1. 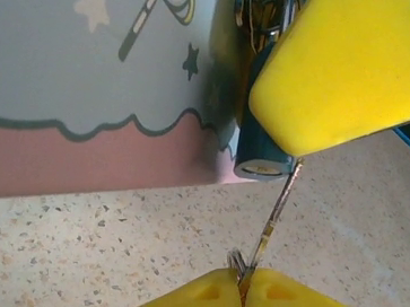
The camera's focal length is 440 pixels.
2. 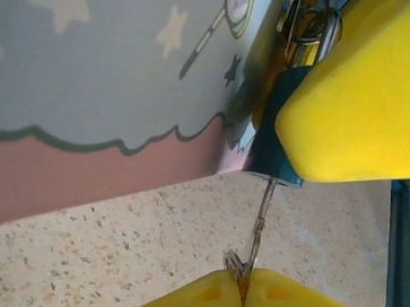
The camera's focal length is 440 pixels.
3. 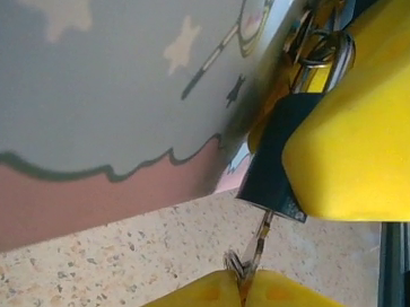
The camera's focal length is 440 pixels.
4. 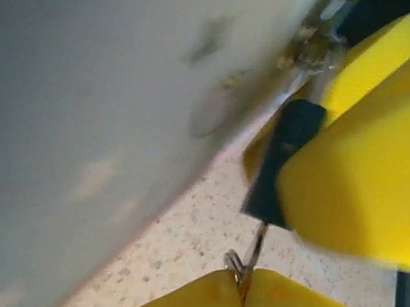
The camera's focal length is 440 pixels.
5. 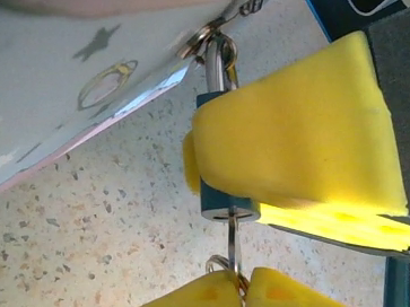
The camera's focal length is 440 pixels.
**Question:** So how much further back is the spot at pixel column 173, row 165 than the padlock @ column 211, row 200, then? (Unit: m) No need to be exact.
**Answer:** 0.10

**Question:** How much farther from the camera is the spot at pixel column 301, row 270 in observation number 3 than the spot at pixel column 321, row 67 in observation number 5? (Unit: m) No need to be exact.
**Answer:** 0.23

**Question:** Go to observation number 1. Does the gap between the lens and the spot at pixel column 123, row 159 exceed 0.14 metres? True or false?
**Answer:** False

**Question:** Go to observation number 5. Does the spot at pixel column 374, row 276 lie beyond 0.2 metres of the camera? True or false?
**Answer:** True

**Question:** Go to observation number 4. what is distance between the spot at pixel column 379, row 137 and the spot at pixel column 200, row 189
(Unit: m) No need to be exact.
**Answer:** 0.15

